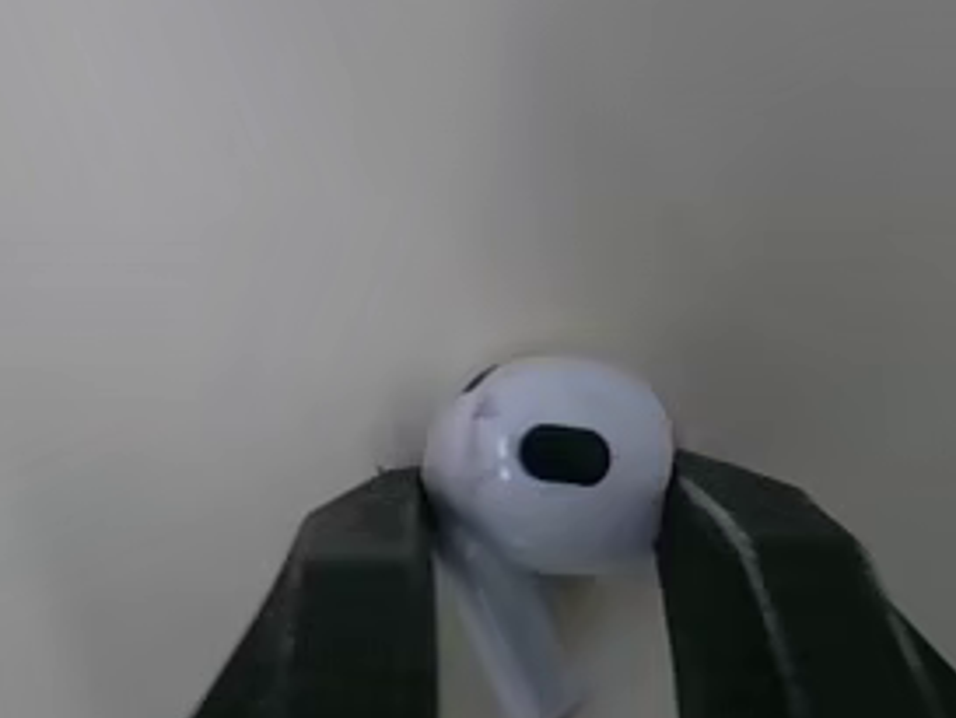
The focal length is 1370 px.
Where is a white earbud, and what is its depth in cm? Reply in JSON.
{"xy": [548, 467], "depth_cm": 9.5}
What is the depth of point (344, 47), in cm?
9.7
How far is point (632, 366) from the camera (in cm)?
10.1
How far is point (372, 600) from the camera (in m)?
0.076
